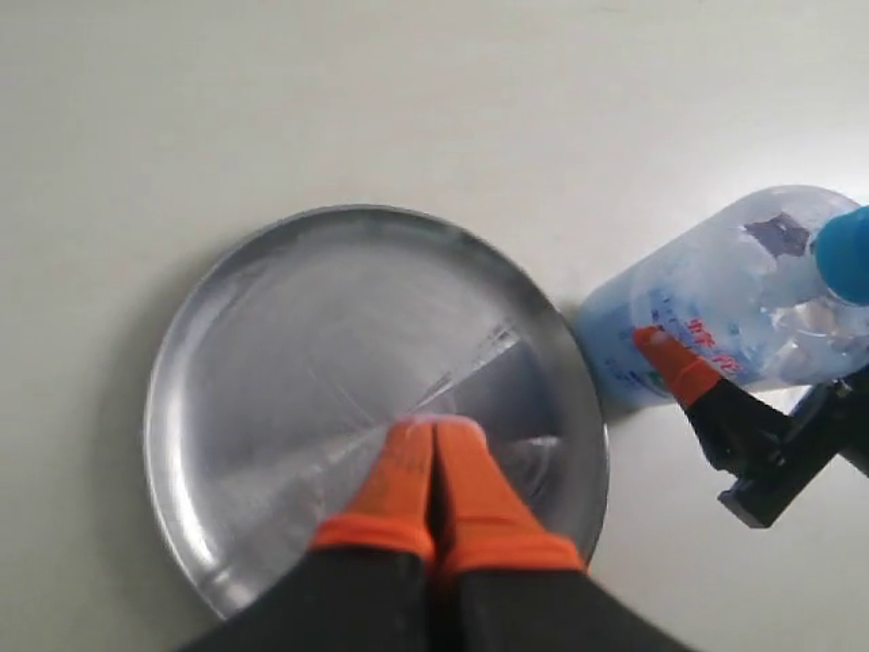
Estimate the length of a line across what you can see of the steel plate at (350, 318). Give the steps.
Actual size ≈ 25.7 cm
Edge pixels: (144, 434), (583, 361)
Size in the image = √((583 − 144)² + (434 − 361)²) = 445 px
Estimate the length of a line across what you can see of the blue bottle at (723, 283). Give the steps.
Actual size ≈ 7.9 cm
Edge pixels: (714, 214), (736, 381)
Size in the image = √((736 − 714)² + (381 − 214)²) = 168 px
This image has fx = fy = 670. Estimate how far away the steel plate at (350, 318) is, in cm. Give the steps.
Distance = focal length × actual size ÷ size in the image = 670 × 25.7 ÷ 445 = 38.7 cm
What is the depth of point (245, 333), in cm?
36.2
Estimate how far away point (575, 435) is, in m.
0.41
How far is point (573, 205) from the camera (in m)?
0.49
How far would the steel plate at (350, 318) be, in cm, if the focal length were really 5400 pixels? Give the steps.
Distance = focal length × actual size ÷ size in the image = 5400 × 25.7 ÷ 445 = 311.9 cm
